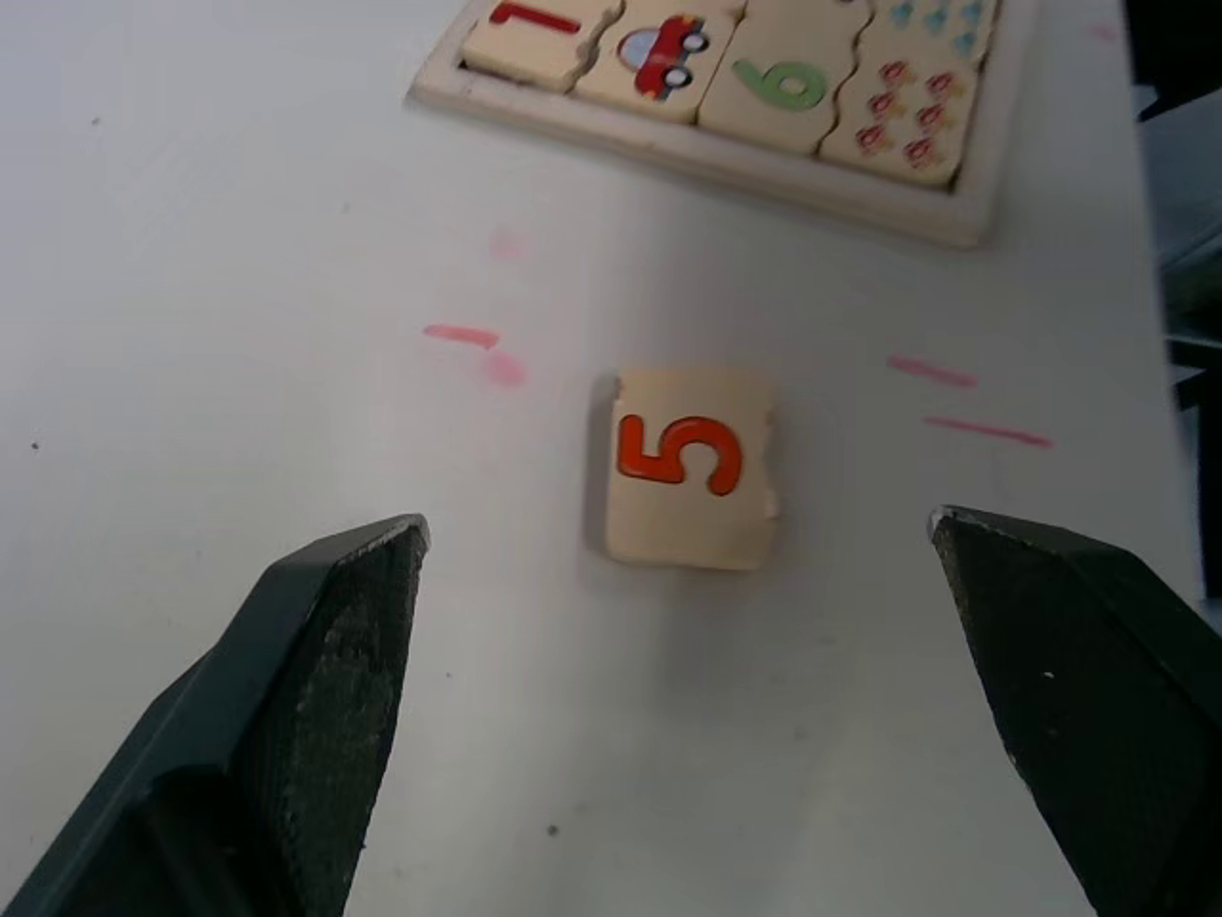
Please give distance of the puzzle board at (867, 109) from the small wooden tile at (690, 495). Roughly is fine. Around 100 mm.
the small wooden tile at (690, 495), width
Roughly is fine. 26 mm
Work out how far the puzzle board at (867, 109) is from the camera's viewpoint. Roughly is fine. 162 mm from the camera.
